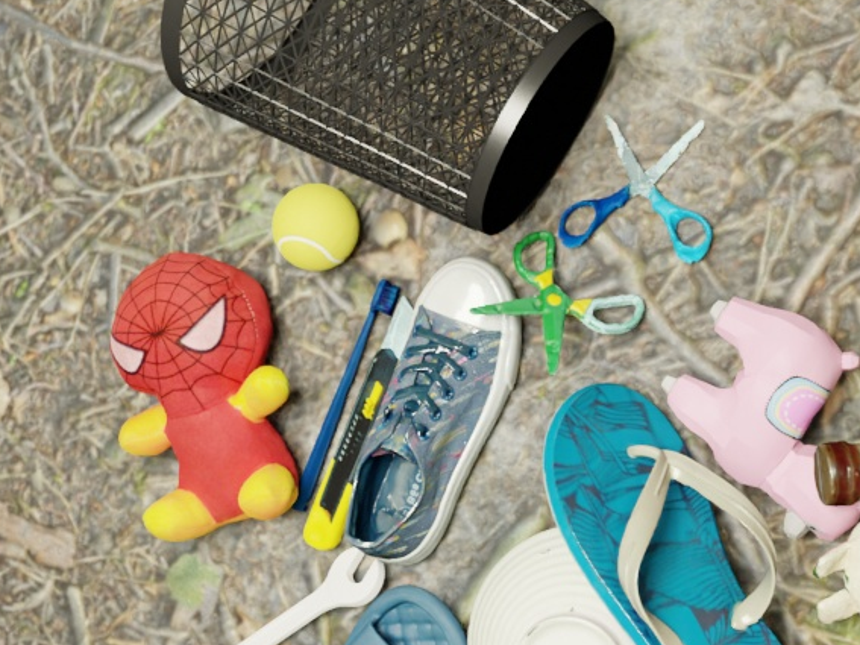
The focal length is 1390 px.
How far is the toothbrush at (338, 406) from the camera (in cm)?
106.2
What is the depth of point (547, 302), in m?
0.973
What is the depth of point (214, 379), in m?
1.011
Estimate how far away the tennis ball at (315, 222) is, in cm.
104.7
